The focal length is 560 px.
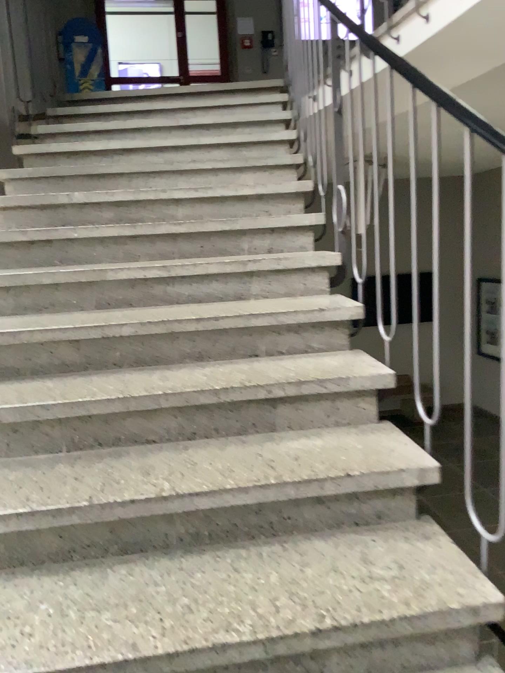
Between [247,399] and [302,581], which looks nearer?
[302,581]

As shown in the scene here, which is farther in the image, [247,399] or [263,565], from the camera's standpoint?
[247,399]

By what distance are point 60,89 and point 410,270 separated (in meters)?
3.61

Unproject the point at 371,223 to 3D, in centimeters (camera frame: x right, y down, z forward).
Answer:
(40, -35, 184)

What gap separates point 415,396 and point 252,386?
0.45 meters

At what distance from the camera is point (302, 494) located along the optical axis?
133 cm

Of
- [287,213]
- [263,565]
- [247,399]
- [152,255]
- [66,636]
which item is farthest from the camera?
[287,213]

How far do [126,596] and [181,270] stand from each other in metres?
1.27

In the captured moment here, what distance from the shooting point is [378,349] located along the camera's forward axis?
6.11 ft

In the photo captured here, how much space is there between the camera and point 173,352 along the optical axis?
6.07 ft

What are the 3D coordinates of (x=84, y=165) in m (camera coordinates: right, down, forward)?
(-0.91, -0.89, 3.03)

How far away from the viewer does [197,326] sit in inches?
73.6

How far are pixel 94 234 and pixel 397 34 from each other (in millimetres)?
1762

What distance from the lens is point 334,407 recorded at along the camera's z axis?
1.64 metres

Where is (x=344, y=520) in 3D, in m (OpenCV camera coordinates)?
(0.23, 0.47, 1.38)

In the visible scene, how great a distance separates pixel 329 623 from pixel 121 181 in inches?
94.2

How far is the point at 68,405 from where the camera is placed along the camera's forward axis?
61.1 inches

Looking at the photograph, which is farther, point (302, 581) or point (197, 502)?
point (197, 502)

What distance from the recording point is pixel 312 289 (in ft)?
7.05

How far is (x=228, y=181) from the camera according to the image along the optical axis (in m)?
2.75

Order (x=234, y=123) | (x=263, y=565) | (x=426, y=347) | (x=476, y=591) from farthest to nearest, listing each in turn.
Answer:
(x=234, y=123) > (x=426, y=347) > (x=263, y=565) > (x=476, y=591)

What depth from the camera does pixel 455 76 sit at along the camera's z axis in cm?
295

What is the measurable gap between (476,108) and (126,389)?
2808 mm
